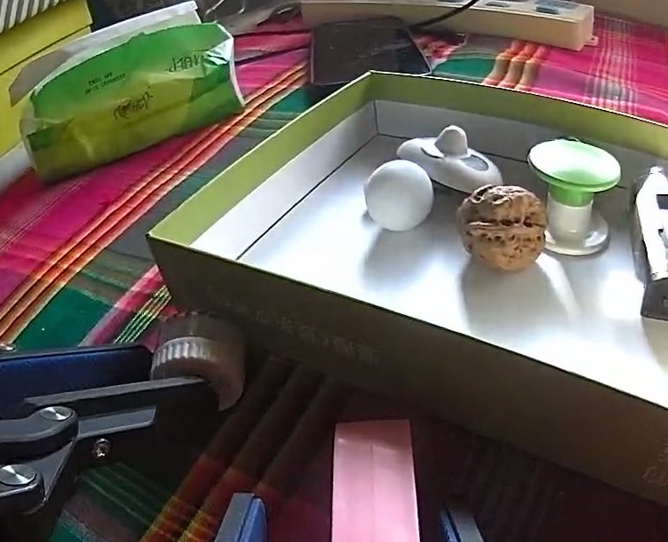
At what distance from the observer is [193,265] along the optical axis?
159 mm

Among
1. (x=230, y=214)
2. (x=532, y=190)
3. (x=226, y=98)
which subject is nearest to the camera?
(x=230, y=214)

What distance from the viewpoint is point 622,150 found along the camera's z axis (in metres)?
0.20

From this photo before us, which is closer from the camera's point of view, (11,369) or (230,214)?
(11,369)

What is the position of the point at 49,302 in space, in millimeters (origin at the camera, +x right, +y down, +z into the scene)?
(-123, 9, 215)

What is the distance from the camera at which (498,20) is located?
39.1 centimetres

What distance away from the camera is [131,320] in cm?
19.4

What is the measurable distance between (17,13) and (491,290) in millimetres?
388

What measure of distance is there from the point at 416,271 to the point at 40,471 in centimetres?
13.6

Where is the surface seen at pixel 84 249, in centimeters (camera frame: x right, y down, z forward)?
(-11.7, -1.4, 24.0)

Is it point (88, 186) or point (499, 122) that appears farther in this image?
point (88, 186)

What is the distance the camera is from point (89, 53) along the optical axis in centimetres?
29.0

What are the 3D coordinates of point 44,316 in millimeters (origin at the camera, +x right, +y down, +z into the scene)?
(-121, 15, 207)

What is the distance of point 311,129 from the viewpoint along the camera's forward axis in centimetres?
22.5

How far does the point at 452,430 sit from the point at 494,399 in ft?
0.07

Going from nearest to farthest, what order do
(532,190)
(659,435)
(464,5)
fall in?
(659,435) < (532,190) < (464,5)

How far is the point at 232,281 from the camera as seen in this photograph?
0.498 feet

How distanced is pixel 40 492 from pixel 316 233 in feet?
0.49

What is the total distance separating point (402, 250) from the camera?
0.20m

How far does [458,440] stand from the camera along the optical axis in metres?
0.14

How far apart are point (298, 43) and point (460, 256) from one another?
0.32 metres

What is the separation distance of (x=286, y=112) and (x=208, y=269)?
188 mm

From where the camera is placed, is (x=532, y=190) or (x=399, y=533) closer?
(x=399, y=533)
